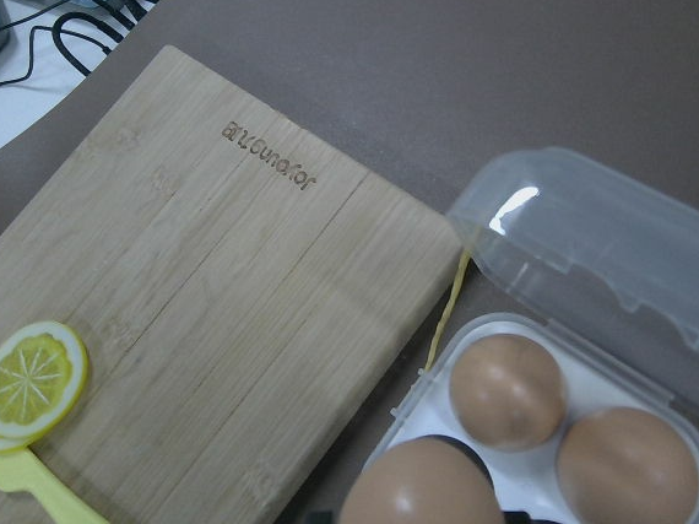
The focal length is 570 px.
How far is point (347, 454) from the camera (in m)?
0.259
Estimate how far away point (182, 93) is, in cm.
34.8
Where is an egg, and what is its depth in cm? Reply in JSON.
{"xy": [508, 398], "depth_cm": 19.5}
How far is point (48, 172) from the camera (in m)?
0.372
